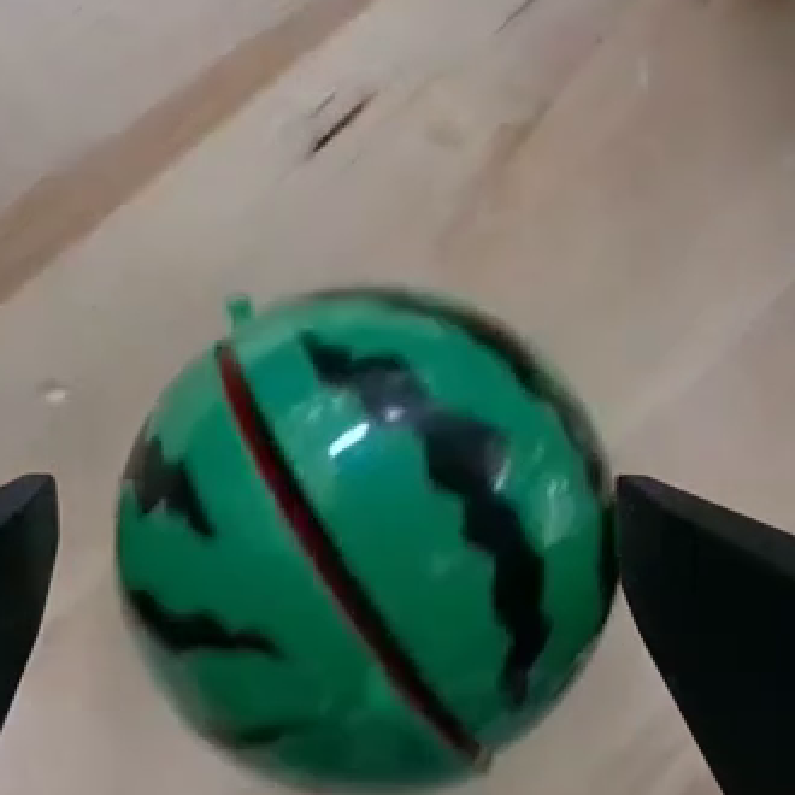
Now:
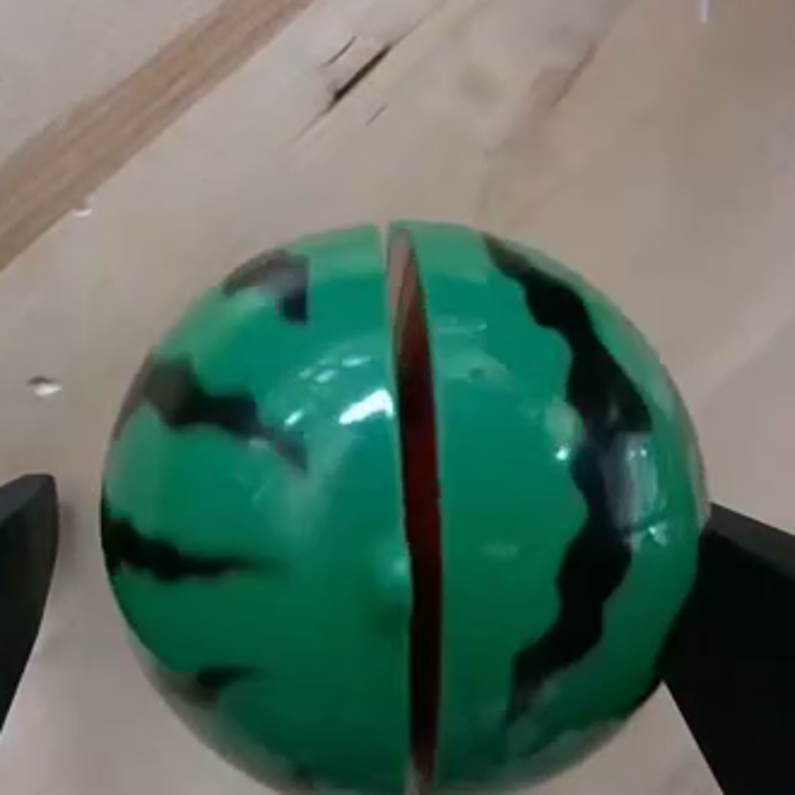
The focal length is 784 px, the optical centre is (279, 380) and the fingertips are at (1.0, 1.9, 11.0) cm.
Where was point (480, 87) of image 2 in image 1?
[446, 138]
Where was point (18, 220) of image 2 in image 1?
[35, 244]
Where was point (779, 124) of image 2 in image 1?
[708, 177]
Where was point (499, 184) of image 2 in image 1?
[463, 222]
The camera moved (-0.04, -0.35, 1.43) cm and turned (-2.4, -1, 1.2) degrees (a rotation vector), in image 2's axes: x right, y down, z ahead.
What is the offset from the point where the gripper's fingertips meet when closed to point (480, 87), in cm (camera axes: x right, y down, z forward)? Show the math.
In image 1: (446, 138)
Lens distortion: small
With the camera's turn undone = (446, 138) rotated by (2.4, 1, -1.2) degrees = (457, 97)
Shift in x = 457 - 480 = -23 px
Pixels from centre = 457 - 279 = 178 px
Depth = (focal length * move right - pixels from centre * move ahead) / shift = (784 * (-0.04) - 178 * 1.43) / (-23) = (-31.36 - 254.54) / (-23) = -285.9 / (-23) = 12.4 cm
Right of the camera = (x - centre x) * depth / focal length = (480 - 279) * 12.4 / 784 = 3.2 cm
Down from the camera = (y - centre y) * depth / focal length = (87 - 380) * 12.4 / 784 = -4.6 cm
From the fingertips = (right, down, depth) - fingertips = (3.2, -4.6, 12.4) - (1.0, 1.9, 11.0) = (2.2, -6.5, 1.4) cm
Between the fingers? no
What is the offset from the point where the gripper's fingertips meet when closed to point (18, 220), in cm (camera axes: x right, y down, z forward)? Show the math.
In image 1: (35, 244)
Lens distortion: small
With the camera's turn undone = (35, 244) rotated by (2.4, 1, -1.2) degrees = (45, 216)
Shift in x = 45 - 18 = 27 px
Pixels from centre = 45 - 279 = -234 px
Depth = (focal length * move right - pixels from centre * move ahead) / shift = (784 * (-0.04) - (-234) * 1.43) / 27 = (-31.36 - (-334.62)) / 27 = 303.26 / 27 = 11.2 cm
Right of the camera = (x - centre x) * depth / focal length = (18 - 279) * 11.2 / 784 = -3.7 cm
Down from the camera = (y - centre y) * depth / focal length = (220 - 380) * 11.2 / 784 = -2.3 cm
From the fingertips = (right, down, depth) - fingertips = (-3.7, -2.3, 11.2) - (1.0, 1.9, 11.0) = (-4.7, -4.2, 0.2) cm
Between the fingers? no
